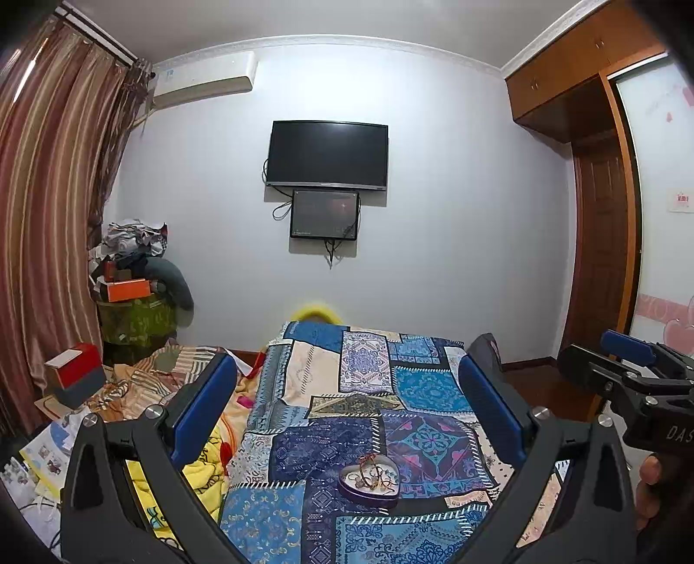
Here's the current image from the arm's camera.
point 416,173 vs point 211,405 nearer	point 211,405
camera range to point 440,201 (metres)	1.62
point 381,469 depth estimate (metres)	0.35
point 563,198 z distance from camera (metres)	1.66
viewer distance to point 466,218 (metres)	1.64
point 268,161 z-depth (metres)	1.46
